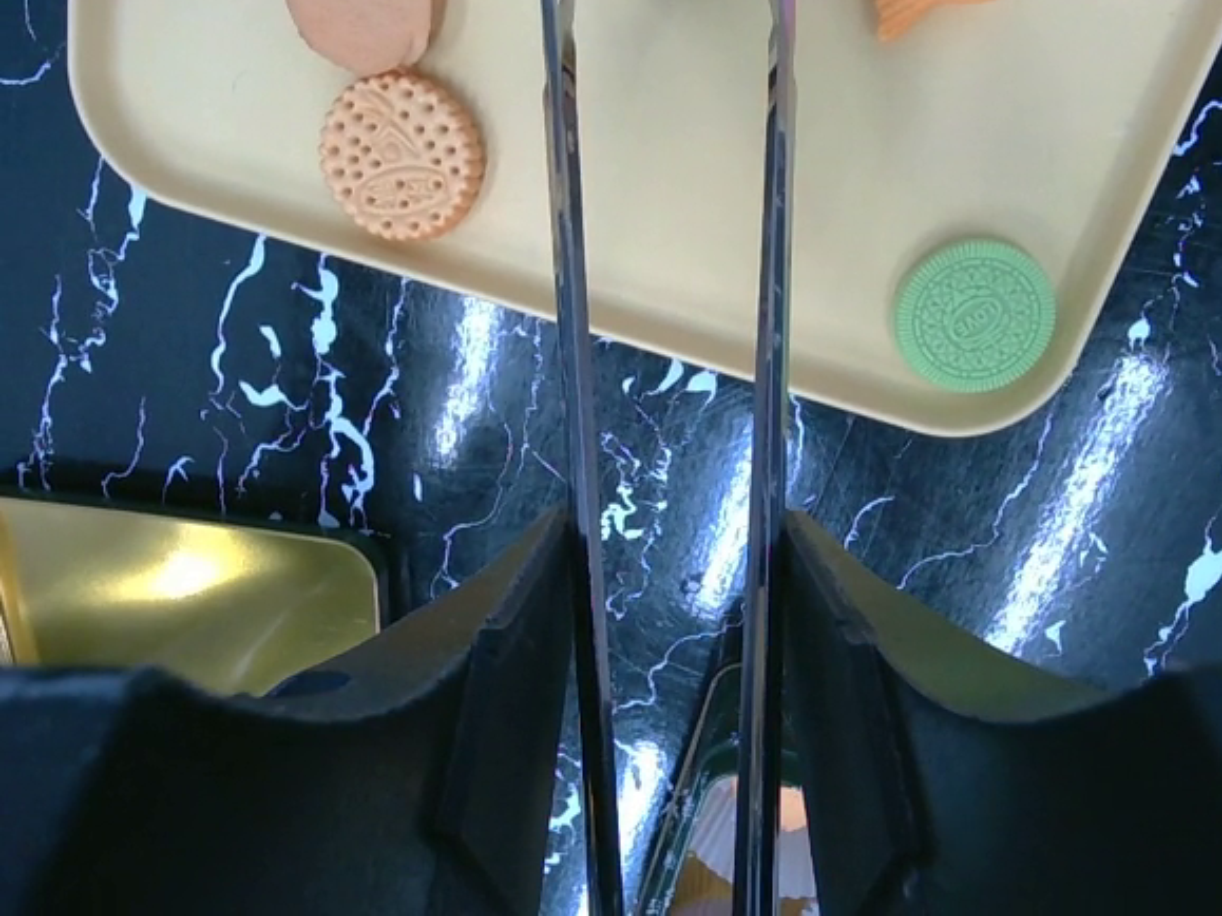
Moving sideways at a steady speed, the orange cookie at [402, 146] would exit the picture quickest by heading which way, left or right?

left

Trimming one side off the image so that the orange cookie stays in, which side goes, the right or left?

right

